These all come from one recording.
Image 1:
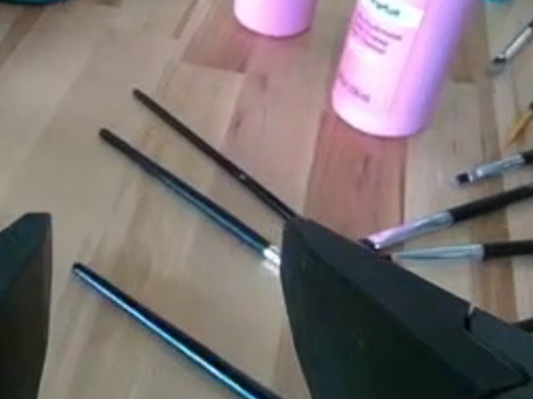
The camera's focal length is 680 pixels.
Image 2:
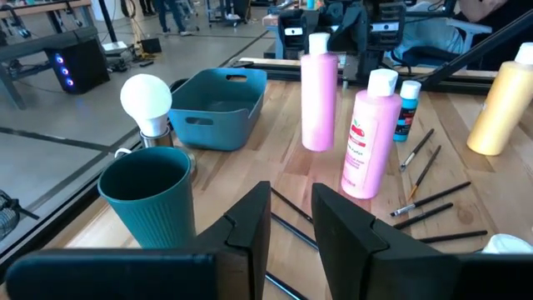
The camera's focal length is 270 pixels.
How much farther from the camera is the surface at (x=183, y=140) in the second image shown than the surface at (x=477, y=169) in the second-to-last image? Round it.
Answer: 11 centimeters.
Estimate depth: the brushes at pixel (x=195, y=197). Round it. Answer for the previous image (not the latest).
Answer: 31 centimeters.
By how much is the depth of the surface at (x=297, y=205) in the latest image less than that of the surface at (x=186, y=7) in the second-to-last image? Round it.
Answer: 7 centimeters.
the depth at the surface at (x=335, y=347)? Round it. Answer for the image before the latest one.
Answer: 9 centimeters.
